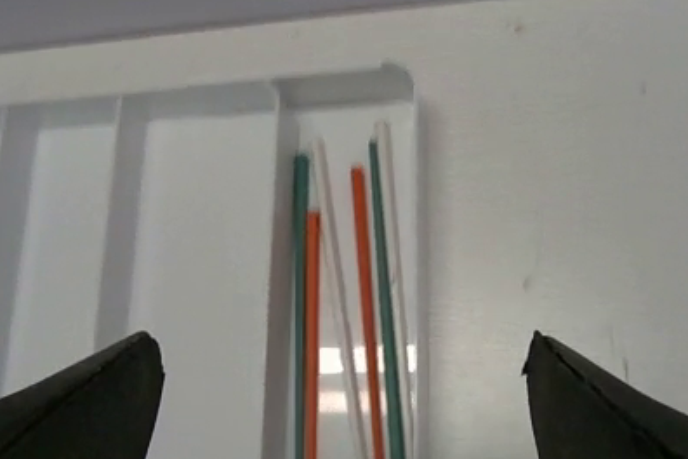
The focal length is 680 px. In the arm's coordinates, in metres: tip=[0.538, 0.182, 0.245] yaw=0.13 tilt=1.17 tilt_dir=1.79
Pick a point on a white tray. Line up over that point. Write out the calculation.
White tray: at (65, 226)
Where the gripper would land: (445, 421)
Offset right in the picture ≈ -0.236 m
Offset up in the picture ≈ 0.119 m
Picture right, in the arm's axes = (cos(yaw), sin(yaw)) = (cos(0.13), sin(0.13)) = (0.992, 0.130)
Picture up, in the arm's axes = (-sin(yaw), cos(yaw)) = (-0.130, 0.992)
Move = offset right × picture right + offset up × picture up = -0.236 × (0.992, 0.130) + 0.119 × (-0.130, 0.992) = (-0.250, 0.087) m
New position = tip + move = (0.538, 0.182) + (-0.250, 0.087) = (0.288, 0.269) m
Length of the move = √((-0.250)² + 0.087²) = 0.265 m
Lined up to begin with (within 0.02 m)? 0.265 ≥ 0.02, so no
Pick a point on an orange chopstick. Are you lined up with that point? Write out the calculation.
Orange chopstick: at (358, 171)
Where the gripper would land: (445, 421)
Offset right in the picture ≈ -0.048 m
Offset up in the picture ≈ 0.142 m
Picture right, in the arm's axes = (cos(yaw), sin(yaw)) = (cos(0.13), sin(0.13)) = (0.992, 0.130)
Picture up, in the arm's axes = (-sin(yaw), cos(yaw)) = (-0.130, 0.992)
Move = offset right × picture right + offset up × picture up = -0.048 × (0.992, 0.130) + 0.142 × (-0.130, 0.992) = (-0.066, 0.135) m
New position = tip + move = (0.538, 0.182) + (-0.066, 0.135) = (0.472, 0.317) m
Length of the move = √((-0.066)² + 0.135²) = 0.150 m
Lined up (within 0.02 m)? 0.150 ≥ 0.02, so no
